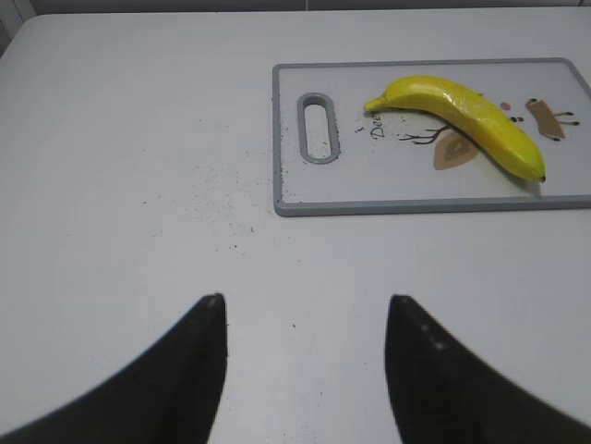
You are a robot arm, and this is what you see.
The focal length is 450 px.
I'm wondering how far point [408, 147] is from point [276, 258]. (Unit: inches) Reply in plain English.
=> In the real scene, point [276, 258] and point [408, 147] are separated by 7.2 in, point to point.
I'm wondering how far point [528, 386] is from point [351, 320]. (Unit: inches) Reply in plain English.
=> In the real scene, point [351, 320] and point [528, 386] are separated by 5.0 in, point to point.
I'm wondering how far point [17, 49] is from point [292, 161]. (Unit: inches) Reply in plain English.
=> In the real scene, point [292, 161] and point [17, 49] are separated by 16.7 in, point to point.
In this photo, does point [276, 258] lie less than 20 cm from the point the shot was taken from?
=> No
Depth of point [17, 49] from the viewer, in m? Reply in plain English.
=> Looking through the camera, point [17, 49] is about 0.598 m away.
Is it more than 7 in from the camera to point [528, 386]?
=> Yes
